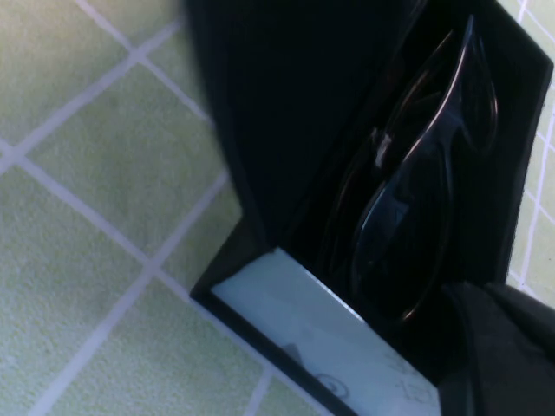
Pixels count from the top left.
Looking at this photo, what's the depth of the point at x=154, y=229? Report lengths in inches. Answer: 5.1 inches
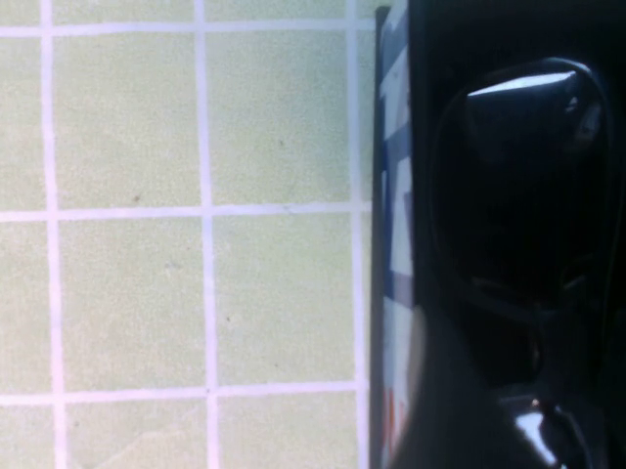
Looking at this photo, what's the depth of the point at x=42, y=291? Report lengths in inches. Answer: 6.3 inches
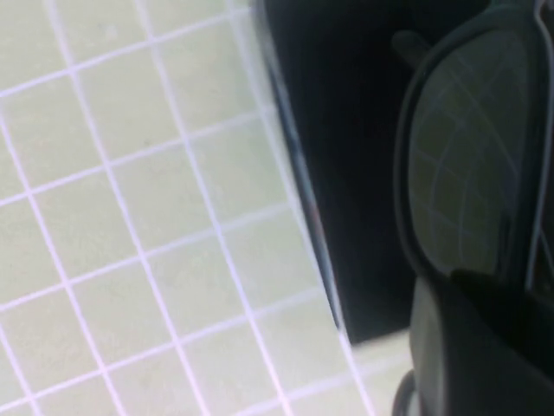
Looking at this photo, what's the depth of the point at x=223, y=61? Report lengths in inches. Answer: 9.9 inches
